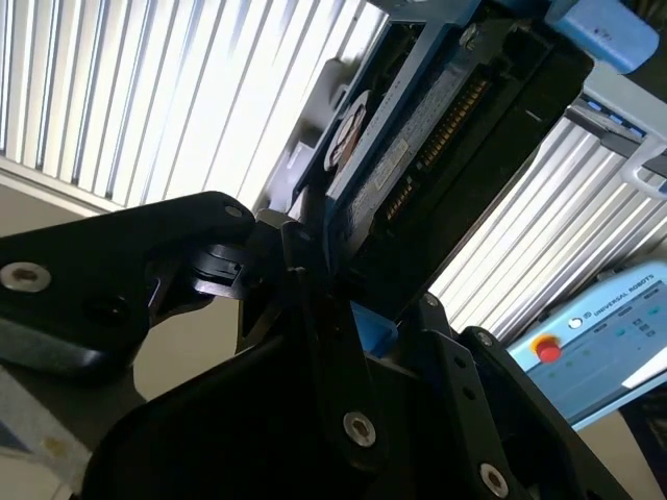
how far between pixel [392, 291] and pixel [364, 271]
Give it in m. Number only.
0.010

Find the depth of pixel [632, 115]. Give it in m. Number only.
0.269

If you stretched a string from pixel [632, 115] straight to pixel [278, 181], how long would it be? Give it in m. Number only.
0.327

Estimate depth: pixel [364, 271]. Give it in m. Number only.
0.114

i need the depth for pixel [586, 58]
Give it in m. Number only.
0.089

